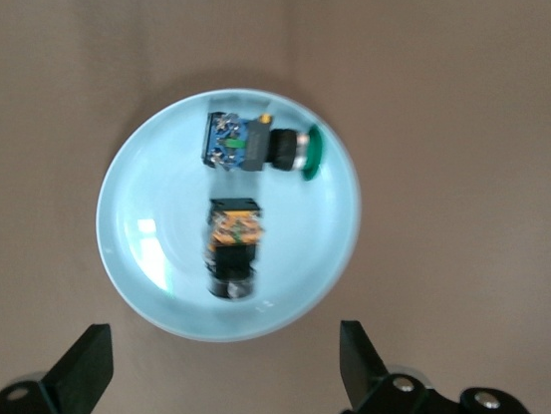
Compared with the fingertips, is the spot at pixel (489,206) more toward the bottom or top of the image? top
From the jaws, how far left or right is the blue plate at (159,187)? left by 0.054 meters
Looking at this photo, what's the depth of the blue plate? 0.269 meters
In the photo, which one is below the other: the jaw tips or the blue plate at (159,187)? the jaw tips
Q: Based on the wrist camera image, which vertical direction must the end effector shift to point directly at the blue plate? up
